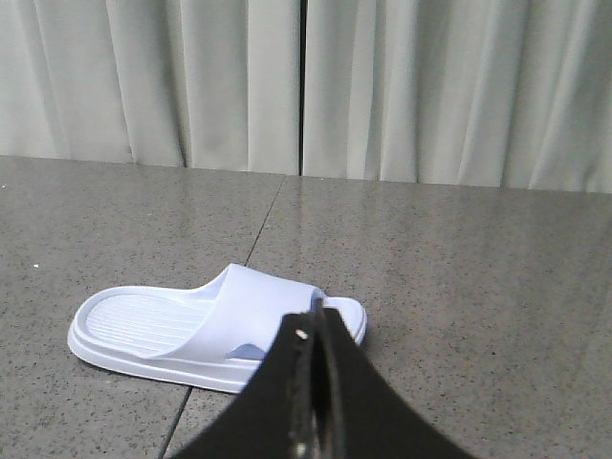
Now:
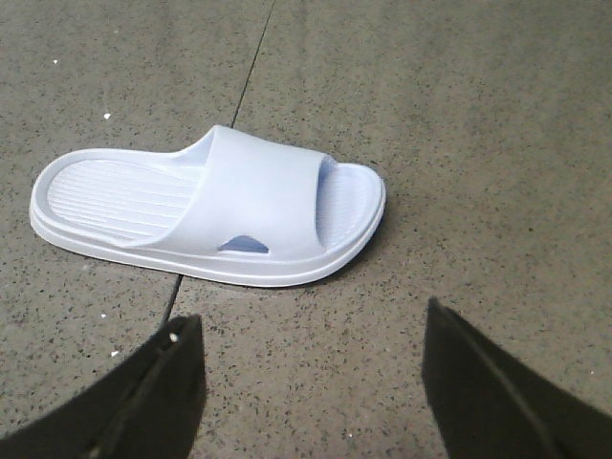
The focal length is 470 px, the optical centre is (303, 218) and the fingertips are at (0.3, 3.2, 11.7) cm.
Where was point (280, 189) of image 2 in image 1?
[280, 308]
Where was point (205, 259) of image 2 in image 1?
[214, 367]
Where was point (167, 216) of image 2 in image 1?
[184, 335]
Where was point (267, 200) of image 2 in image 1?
[269, 315]
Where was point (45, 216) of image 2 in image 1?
[83, 334]
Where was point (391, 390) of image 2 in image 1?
out of view
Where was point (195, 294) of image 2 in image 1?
[203, 402]
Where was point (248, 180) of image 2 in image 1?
[254, 300]
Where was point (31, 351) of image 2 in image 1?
[53, 448]
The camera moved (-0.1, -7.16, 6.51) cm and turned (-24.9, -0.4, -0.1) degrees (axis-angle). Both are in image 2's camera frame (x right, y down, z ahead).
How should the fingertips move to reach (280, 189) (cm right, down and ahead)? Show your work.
In image 1: (280, 308)
Lens distortion: small
With the camera's turn undone = (280, 308) rotated by (24.9, 0.4, 0.1) degrees = (283, 100)
Disparity in y = 100 - 189 = -89 px
Pixels from centre = 100 - 218 = -118 px
Depth = (focal length · move down - pixels from centre · move ahead) / disparity = (470 · (-7.16) - (-118) · 6.51) / (-89) = (-3365.2 - (-768.18)) / (-89) = -2597.02 / (-89) = 29.2 cm
Right of the camera = (x - centre x) · depth / focal length = (280 - 303) · 29.2 / 470 = -1.4 cm
Down from the camera = (y - centre y) · depth / focal length = (189 - 218) · 29.2 / 470 = -1.8 cm
Offset = (right, down, depth) - fingertips = (-1.4, -1.8, 29.2) - (0.3, 3.2, 11.7) = (-1.7, -5.0, 17.5) cm
Would closing now pinch that exact spot? no
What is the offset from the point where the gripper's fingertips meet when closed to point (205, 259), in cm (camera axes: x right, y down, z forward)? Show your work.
In image 1: (214, 367)
Lens distortion: small
With the camera's turn undone = (214, 367) rotated by (24.9, 0.4, 0.1) degrees = (221, 158)
Disparity in y = 158 - 259 = -101 px
Pixels from centre = 158 - 218 = -60 px
Depth = (focal length · move down - pixels from centre · move ahead) / disparity = (470 · (-7.16) - (-60) · 6.51) / (-101) = (-3365.2 - (-390.6)) / (-101) = -2974.6 / (-101) = 29.5 cm
Right of the camera = (x - centre x) · depth / focal length = (205 - 303) · 29.5 / 470 = -6.2 cm
Down from the camera = (y - centre y) · depth / focal length = (259 - 218) · 29.5 / 470 = 2.6 cm
Offset = (right, down, depth) - fingertips = (-6.2, 2.6, 29.5) - (0.3, 3.2, 11.7) = (-6.5, -0.6, 17.8) cm
Would closing now pinch that exact spot? no
